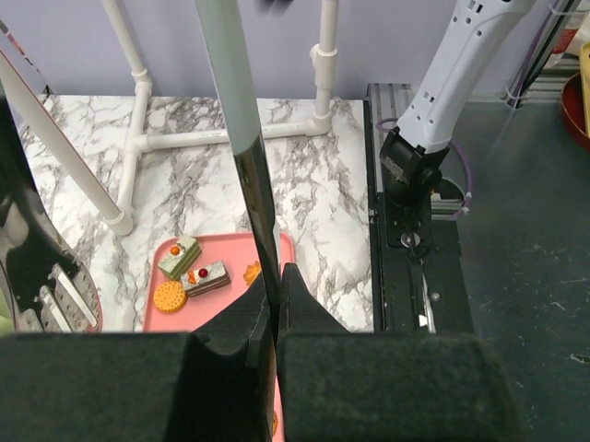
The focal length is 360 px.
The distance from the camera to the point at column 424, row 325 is 20.0 in.
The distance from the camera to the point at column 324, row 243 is 23.1 in.
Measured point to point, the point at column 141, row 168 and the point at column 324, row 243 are 14.9 in apart.
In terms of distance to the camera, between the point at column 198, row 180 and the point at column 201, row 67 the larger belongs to the point at column 201, row 67.
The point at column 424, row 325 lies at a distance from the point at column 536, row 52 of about 22.8 in.
